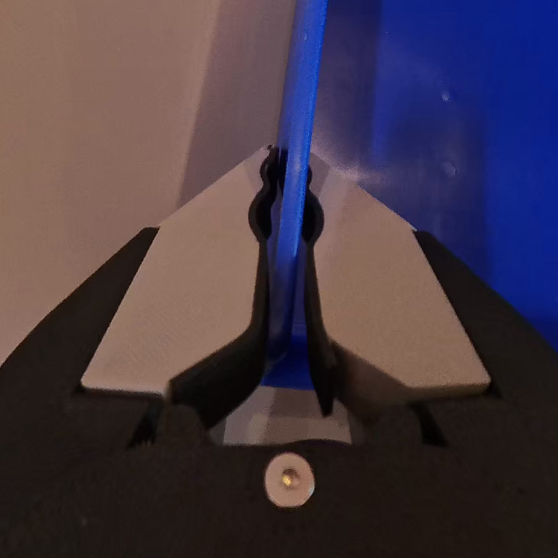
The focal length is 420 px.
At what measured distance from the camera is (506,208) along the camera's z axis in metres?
0.223

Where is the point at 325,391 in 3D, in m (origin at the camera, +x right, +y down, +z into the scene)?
(0.009, 0.020, 0.085)

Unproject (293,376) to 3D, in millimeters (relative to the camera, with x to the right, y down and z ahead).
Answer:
(5, 27, 137)

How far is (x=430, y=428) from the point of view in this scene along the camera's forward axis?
0.065m

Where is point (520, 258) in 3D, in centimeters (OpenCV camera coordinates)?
(12.9, -1.3, 22.3)

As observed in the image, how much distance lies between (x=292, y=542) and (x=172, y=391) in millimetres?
27

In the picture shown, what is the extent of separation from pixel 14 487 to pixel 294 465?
0.035m

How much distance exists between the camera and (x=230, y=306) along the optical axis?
80mm

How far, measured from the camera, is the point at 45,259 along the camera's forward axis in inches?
6.75

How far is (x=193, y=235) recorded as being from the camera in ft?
0.309

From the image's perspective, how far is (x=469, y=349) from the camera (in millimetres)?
73

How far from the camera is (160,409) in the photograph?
0.219 ft

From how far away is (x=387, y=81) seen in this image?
210 millimetres

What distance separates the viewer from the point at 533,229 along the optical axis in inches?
8.91
